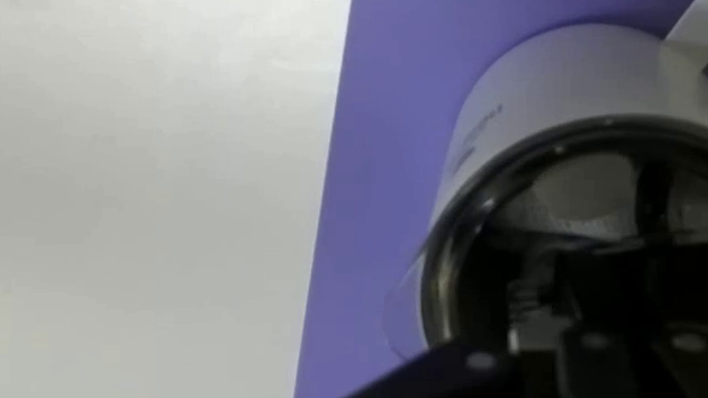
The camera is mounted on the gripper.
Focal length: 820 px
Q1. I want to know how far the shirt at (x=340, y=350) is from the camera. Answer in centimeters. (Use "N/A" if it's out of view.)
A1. N/A

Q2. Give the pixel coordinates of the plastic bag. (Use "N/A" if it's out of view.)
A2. N/A

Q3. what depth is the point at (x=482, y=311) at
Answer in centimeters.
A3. 17.7cm.

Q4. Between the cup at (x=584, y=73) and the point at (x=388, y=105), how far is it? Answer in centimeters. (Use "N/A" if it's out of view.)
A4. 8.7cm.

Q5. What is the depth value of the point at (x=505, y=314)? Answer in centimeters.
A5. 17.8cm.

